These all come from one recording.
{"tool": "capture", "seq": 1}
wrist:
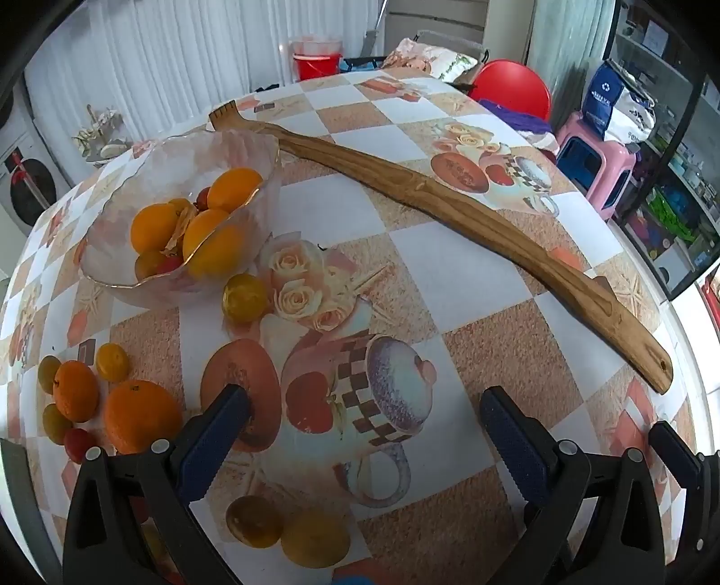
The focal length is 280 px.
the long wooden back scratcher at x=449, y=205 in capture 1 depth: 149 millimetres
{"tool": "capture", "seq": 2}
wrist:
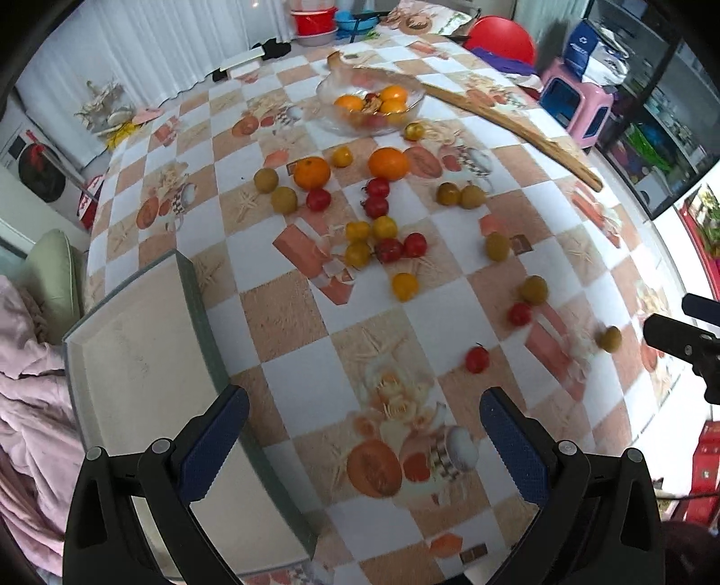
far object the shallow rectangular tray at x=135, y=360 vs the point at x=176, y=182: the point at x=176, y=182
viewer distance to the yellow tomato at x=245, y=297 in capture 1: 116 millimetres
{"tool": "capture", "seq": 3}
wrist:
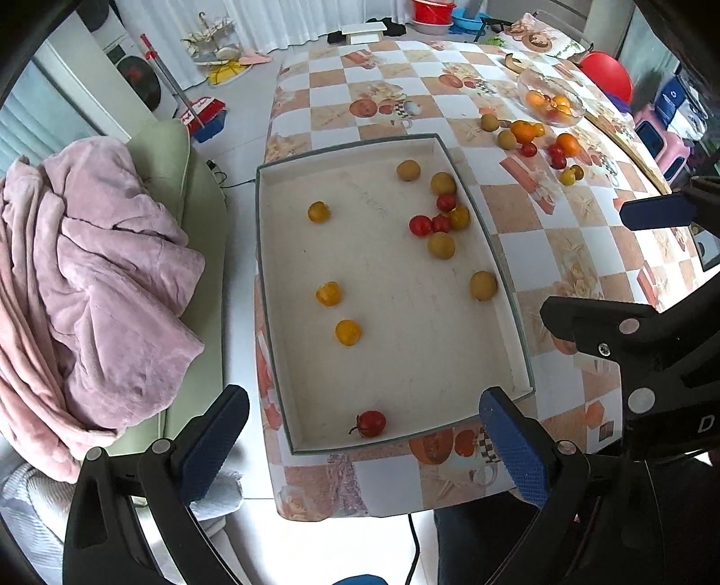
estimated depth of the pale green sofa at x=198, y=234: 637 millimetres
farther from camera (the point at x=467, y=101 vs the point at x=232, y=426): the point at x=467, y=101
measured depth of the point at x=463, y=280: 252 millimetres
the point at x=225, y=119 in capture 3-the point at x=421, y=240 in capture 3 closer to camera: the point at x=421, y=240 in capture 3
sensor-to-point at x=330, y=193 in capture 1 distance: 169 millimetres
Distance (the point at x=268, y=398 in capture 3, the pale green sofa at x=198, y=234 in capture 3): 597 millimetres
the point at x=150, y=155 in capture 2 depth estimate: 300 millimetres
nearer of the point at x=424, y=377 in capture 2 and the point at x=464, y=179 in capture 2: the point at x=424, y=377 in capture 2
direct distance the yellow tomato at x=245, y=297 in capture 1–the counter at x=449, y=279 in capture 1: 101 millimetres
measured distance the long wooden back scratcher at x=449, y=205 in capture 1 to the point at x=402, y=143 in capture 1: 95 millimetres
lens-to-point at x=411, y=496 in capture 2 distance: 182 millimetres
